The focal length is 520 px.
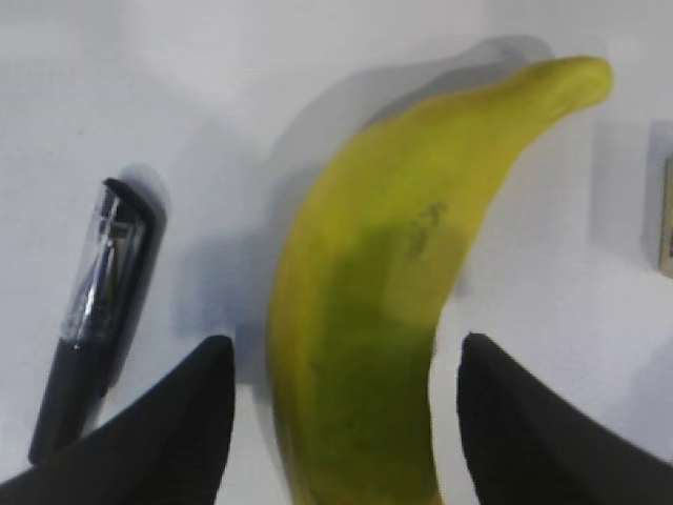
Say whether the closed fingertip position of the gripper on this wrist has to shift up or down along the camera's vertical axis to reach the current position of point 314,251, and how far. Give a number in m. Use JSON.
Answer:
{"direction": "up", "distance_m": 0.029}

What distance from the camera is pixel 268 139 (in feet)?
0.408

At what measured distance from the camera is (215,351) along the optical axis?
10.6 centimetres

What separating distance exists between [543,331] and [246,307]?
0.080 meters

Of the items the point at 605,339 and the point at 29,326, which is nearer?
the point at 29,326

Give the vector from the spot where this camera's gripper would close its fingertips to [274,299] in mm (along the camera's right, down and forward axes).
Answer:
(-16, -18, -9)

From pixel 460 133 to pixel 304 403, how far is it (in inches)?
2.33

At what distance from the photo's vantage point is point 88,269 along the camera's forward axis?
0.388ft

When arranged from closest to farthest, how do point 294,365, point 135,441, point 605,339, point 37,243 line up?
1. point 135,441
2. point 294,365
3. point 37,243
4. point 605,339

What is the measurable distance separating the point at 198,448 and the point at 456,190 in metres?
0.067

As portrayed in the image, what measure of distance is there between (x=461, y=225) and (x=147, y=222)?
0.069m

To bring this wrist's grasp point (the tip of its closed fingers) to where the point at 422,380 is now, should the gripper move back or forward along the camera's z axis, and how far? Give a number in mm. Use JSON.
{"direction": "back", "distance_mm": 22}

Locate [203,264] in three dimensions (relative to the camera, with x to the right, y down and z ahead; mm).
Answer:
(-32, 7, 126)

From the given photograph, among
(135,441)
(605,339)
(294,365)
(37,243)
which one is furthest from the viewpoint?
(605,339)

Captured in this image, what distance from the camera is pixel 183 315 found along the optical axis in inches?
4.99

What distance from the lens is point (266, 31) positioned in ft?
0.399

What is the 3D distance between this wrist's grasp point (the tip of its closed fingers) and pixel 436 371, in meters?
0.030

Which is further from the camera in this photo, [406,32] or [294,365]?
[406,32]

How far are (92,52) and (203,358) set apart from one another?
72 millimetres

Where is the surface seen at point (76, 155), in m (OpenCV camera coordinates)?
(-0.059, -0.018, 0.119)

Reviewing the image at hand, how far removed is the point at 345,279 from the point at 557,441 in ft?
0.139

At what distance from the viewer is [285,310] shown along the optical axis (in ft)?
0.340

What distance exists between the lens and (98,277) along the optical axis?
0.117m

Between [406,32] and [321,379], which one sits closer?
[321,379]

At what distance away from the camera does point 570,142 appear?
0.446 ft

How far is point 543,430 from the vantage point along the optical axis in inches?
3.15

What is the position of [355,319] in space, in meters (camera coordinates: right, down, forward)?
(0.003, 0.015, 0.094)
